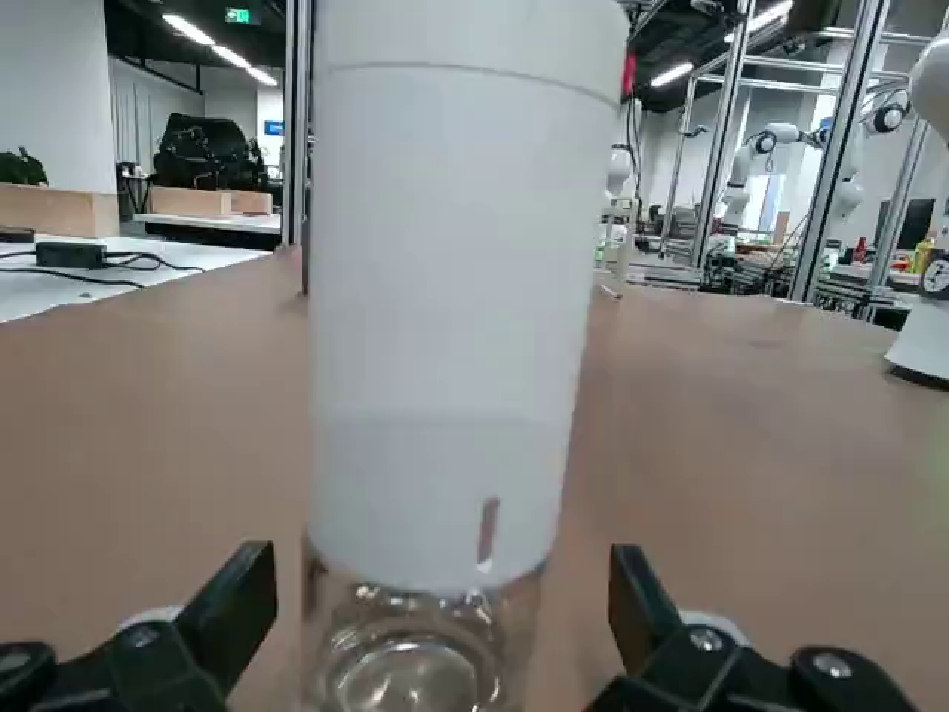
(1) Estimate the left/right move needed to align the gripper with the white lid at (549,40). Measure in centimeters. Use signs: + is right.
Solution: +2.2
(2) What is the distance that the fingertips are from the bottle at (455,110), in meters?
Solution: 0.110
